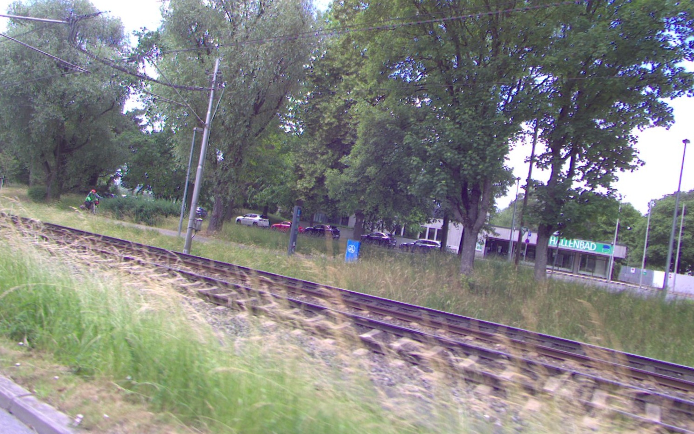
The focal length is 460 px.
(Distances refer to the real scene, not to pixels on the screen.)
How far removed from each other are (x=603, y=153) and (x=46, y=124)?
4036 cm

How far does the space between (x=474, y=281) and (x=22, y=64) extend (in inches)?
1492

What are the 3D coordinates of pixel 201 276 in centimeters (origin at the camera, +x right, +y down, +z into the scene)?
(-372, 148, 1200)

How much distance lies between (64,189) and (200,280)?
48.2m

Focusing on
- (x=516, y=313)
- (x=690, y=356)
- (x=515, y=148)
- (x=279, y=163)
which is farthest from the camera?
(x=279, y=163)

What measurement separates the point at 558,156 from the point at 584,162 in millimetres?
2250

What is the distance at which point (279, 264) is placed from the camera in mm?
20448

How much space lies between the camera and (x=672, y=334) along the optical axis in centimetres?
1286

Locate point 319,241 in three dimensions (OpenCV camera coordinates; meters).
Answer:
(-1.84, 1.63, 31.63)

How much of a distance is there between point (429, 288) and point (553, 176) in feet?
20.5

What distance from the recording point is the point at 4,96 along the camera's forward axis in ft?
120

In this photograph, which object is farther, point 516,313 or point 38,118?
point 38,118

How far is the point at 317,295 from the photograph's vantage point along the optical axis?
1209cm

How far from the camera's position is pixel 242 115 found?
27.7 metres

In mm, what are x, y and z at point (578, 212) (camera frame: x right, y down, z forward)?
(8059, -156, 15661)

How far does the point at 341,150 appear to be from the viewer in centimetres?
2956

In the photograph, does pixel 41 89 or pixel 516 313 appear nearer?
pixel 516 313

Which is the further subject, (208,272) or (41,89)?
(41,89)

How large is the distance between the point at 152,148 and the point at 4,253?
117 feet

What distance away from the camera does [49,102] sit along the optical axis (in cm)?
3690

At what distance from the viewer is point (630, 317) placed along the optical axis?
13997 mm

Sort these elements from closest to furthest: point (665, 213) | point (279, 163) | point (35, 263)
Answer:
point (35, 263) < point (279, 163) < point (665, 213)

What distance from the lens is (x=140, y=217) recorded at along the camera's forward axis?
33422 millimetres
